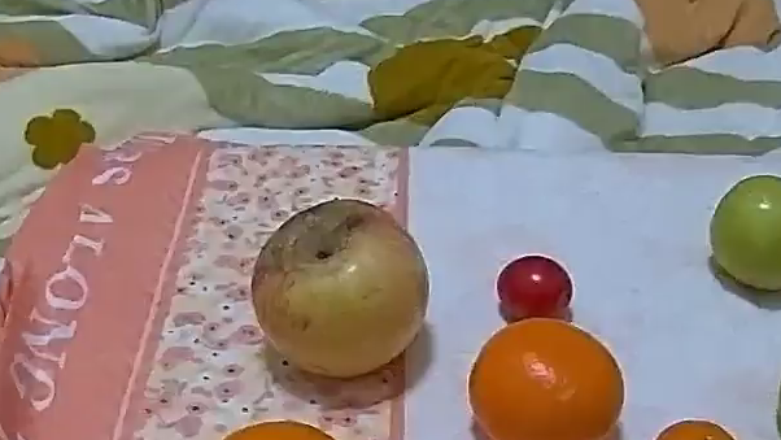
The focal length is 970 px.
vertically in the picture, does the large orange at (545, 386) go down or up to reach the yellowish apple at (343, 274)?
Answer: up
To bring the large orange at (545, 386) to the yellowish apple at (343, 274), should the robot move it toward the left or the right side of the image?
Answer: left
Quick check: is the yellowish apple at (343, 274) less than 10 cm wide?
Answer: yes
